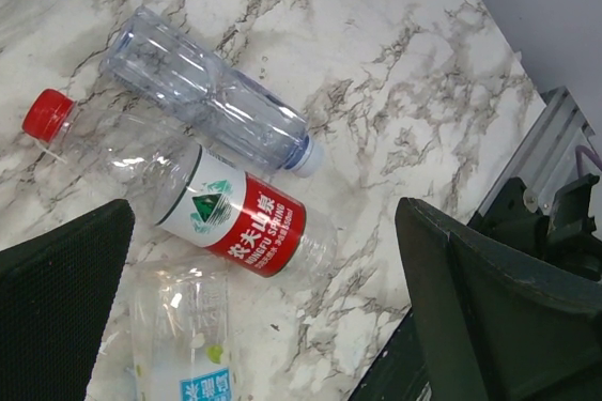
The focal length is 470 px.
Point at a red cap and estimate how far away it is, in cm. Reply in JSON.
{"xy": [52, 106], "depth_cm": 28.1}
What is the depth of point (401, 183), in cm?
48.0
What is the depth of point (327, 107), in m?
0.45
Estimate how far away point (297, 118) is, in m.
0.37
